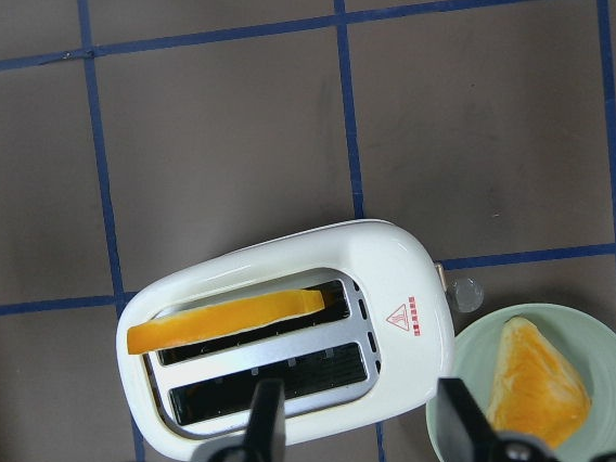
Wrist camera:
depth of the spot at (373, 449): 50.1 centimeters
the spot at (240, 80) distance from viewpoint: 47.9 centimeters
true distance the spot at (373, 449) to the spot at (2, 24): 55.2 centimeters
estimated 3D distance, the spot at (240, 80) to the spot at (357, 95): 11.2 centimeters
